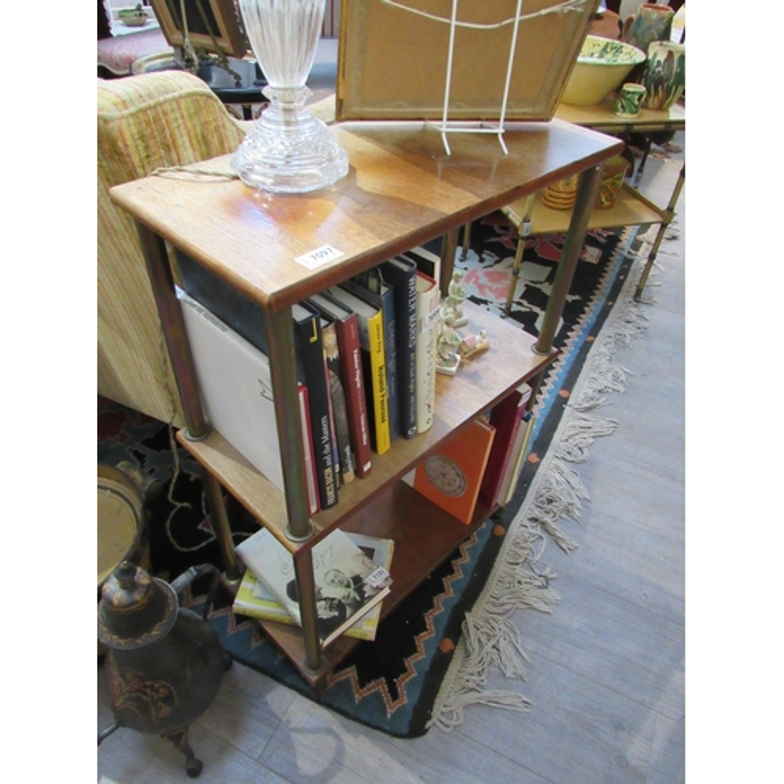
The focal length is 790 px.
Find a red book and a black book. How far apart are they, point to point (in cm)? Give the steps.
Red book: at (350, 377), depth ~ 103.3 cm
Black book: at (256, 336), depth ~ 97.0 cm
Gap in the image plane ~ 12.2 cm
Depth gap = 103.3 - 97.0 = 6.3 cm
Total distance = sqrt(gap in the image plane**2 + depth gap**2) = sqrt(12.2**2 + 6.3**2) = 13.7 cm
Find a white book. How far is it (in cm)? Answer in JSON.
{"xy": [242, 394], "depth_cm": 103.5}
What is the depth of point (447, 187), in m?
0.98
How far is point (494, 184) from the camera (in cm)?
99.3
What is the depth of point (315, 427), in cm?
101.0
